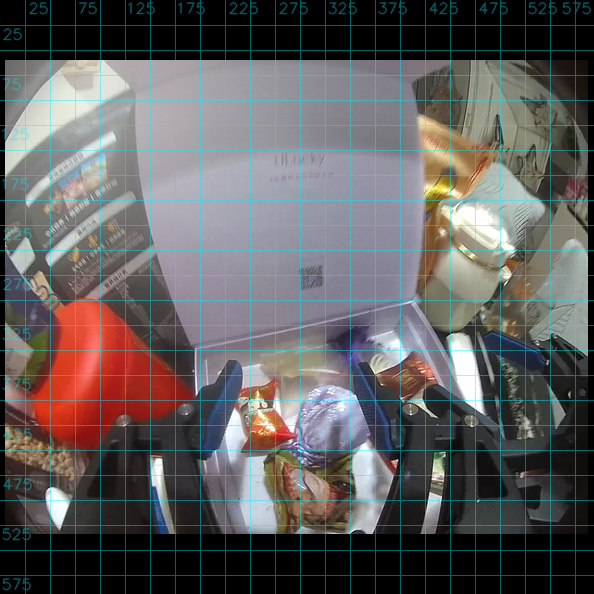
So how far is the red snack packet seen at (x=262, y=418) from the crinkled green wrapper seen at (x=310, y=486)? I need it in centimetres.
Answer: Going straight from the red snack packet seen at (x=262, y=418) to the crinkled green wrapper seen at (x=310, y=486) covers 7.1 centimetres.
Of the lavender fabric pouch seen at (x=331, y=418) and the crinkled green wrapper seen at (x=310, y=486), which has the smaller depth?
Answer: Depth-wise, of the lavender fabric pouch seen at (x=331, y=418) and the crinkled green wrapper seen at (x=310, y=486), the nearer is the crinkled green wrapper.
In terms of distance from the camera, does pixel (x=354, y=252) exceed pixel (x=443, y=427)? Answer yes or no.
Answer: Yes
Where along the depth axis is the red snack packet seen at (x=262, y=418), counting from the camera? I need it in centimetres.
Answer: The estimated depth of the red snack packet seen at (x=262, y=418) from the camera is 16.7 centimetres.
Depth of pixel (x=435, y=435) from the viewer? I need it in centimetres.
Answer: In camera coordinates, pixel (x=435, y=435) has a depth of 5.7 centimetres.
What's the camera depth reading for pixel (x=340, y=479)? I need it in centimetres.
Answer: Pixel (x=340, y=479) appears at a camera distance of 13.2 centimetres.
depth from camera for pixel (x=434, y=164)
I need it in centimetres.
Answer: The depth at pixel (x=434, y=164) is 14.6 centimetres.
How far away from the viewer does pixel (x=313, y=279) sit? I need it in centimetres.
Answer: Measured from the camera, pixel (x=313, y=279) is 17.4 centimetres away.
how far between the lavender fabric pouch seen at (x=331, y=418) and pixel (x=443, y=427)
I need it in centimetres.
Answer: The distance separating the lavender fabric pouch seen at (x=331, y=418) and pixel (x=443, y=427) is roughly 10.5 centimetres.
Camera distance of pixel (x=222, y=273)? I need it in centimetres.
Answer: Along the camera's viewing axis, pixel (x=222, y=273) is 15.5 centimetres out.
